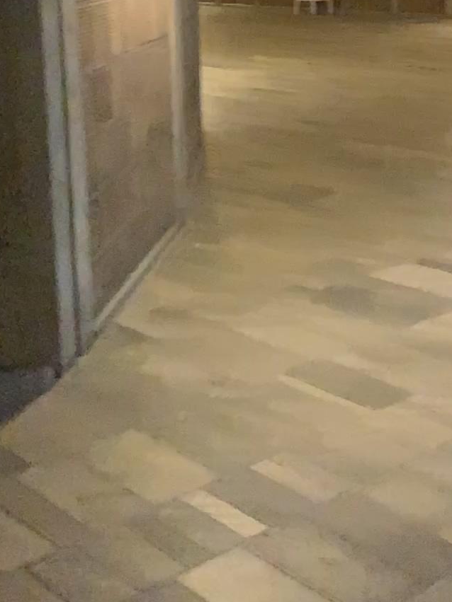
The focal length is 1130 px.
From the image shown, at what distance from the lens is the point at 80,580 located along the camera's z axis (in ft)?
9.56

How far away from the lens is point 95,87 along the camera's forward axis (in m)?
4.47

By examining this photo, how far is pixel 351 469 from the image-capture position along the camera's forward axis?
3.42 meters

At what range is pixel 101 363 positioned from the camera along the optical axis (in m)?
4.27

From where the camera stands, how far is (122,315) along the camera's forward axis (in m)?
4.72

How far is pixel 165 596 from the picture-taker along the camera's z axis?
9.31ft

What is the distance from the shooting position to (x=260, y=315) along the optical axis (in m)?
4.67

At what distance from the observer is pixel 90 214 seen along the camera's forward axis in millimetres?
4491

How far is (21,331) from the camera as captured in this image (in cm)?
412
